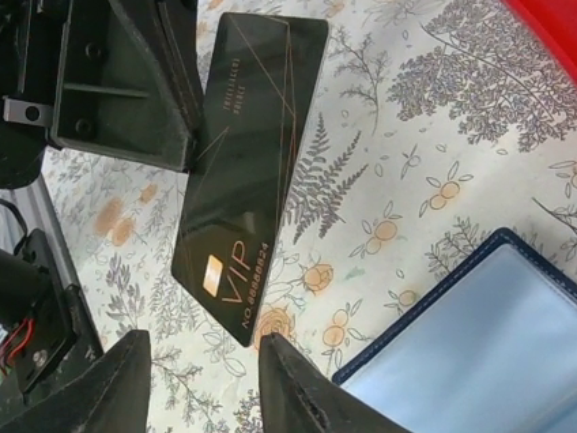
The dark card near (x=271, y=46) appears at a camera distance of 15.3 cm.
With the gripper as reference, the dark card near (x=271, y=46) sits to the right.
